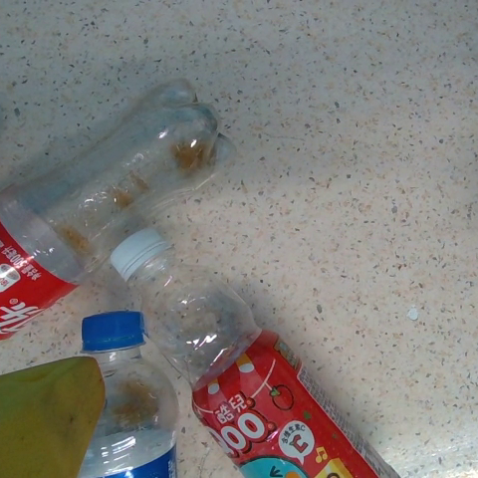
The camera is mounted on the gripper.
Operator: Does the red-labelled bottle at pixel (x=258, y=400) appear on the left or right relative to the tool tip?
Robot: left
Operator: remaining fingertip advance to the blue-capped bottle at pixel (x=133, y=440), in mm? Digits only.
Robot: 50
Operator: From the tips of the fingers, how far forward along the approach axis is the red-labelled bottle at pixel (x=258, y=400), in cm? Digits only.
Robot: 6
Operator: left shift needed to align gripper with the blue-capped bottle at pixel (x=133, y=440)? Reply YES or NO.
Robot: YES
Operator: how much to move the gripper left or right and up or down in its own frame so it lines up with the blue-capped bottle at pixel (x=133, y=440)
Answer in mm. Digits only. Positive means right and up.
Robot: (-75, -96)
